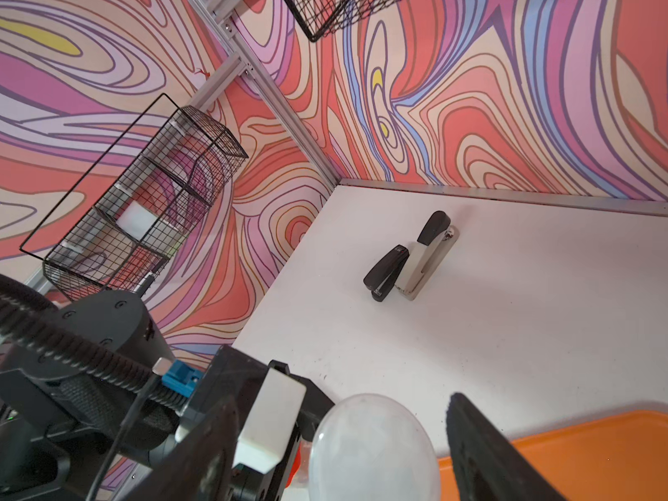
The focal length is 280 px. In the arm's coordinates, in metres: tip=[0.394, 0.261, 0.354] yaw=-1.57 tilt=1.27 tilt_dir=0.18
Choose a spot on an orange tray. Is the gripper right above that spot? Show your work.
Orange tray: pixel (638, 454)
Spot straight below the gripper: (386, 432)
Offset right in the picture ≈ 0.136 m
Offset up in the picture ≈ 0.026 m (as if seen from straight overhead; perspective puts the point's pixel below the landing spot)
Picture right, in the arm's axes = (cos(yaw), sin(yaw)) = (cos(-1.57), sin(-1.57)) = (0.001, -1.000)
Picture up, in the arm's axes = (-sin(yaw), cos(yaw)) = (1.000, 0.001)
Move = offset right · picture right + offset up · picture up = 0.136 · (0.001, -1.000) + 0.026 · (1.000, 0.001) = (0.026, -0.136) m
Goal = tip + move = (0.394, 0.261) + (0.026, -0.136) = (0.420, 0.125) m
Distance to move = √(0.026² + (-0.136)²) = 0.138 m
Lined up (within 0.02 m)? 0.138 ≥ 0.02, so no
